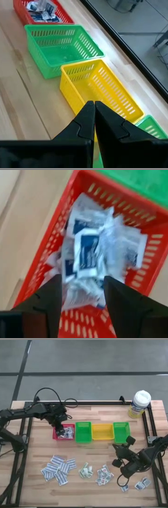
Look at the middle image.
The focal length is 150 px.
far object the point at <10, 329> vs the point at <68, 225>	the point at <68, 225>
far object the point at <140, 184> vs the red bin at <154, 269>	the point at <140, 184>
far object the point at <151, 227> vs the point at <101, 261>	the point at <151, 227>
